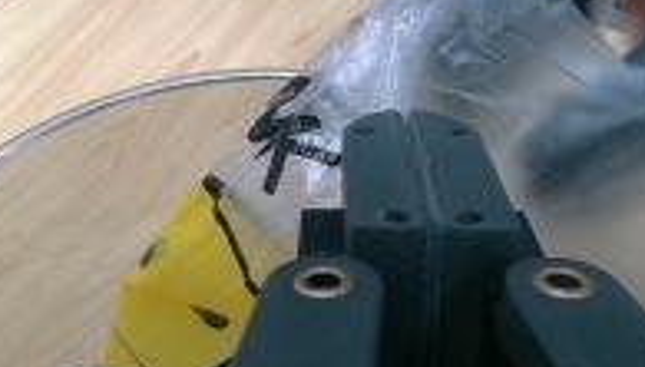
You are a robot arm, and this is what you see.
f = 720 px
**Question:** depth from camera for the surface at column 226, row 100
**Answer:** The camera is 0.203 m from the surface at column 226, row 100.

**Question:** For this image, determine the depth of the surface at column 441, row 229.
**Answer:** That's 0.086 m.

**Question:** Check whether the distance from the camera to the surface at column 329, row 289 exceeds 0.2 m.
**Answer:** no

